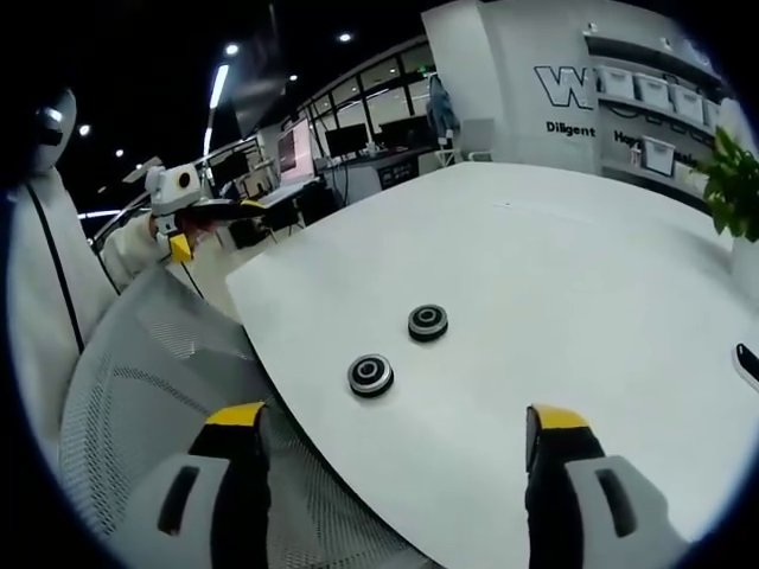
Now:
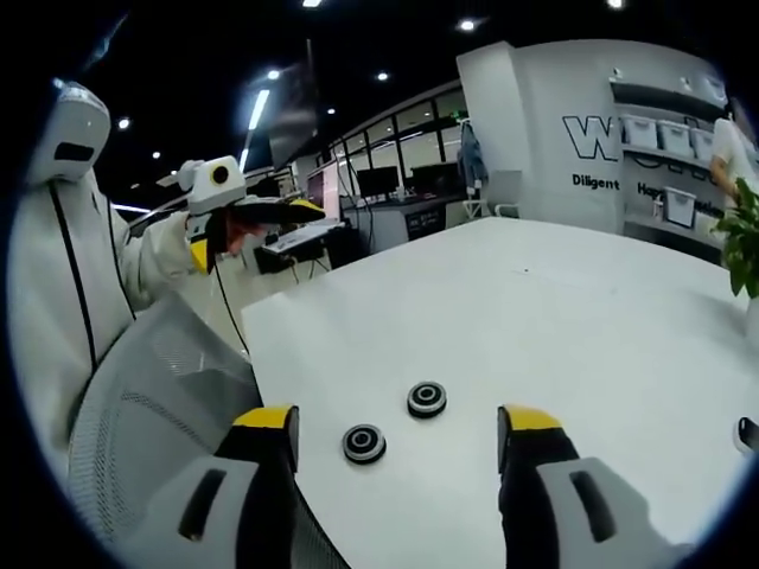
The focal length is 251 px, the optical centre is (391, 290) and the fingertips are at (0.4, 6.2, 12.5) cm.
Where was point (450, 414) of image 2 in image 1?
[452, 335]
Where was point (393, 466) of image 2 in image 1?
[401, 396]
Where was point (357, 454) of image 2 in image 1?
[364, 386]
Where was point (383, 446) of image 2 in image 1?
[390, 374]
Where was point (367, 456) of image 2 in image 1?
[375, 387]
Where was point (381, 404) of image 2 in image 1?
[381, 332]
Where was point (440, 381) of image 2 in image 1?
[439, 304]
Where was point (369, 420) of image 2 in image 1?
[373, 349]
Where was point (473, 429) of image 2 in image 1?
[477, 351]
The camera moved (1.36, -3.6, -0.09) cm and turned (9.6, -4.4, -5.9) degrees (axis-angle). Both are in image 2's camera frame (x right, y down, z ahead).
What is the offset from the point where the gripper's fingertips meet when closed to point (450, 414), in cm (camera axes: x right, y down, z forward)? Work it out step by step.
Same point in image 1: (452, 335)
Lens distortion: too large to triangulate
Estimated depth ≈ 24.2 cm
Right of the camera ≈ 6.3 cm
Down from the camera ≈ 13.3 cm
Offset = (right, down, depth) - fingertips = (6.3, 13.3, 24.2) - (0.4, 6.2, 12.5) = (5.9, 7.1, 11.7) cm
Between the fingers? no
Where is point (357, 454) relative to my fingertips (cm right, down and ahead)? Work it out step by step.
Same point in image 1: (364, 386)
Lens distortion: too large to triangulate
Estimated depth ≈ 19.6 cm
Right of the camera ≈ -3.2 cm
Down from the camera ≈ 15.2 cm
Offset = (right, down, depth) - fingertips = (-3.2, 15.2, 19.6) - (0.4, 6.2, 12.5) = (-3.6, 9.0, 7.1) cm
Between the fingers? no
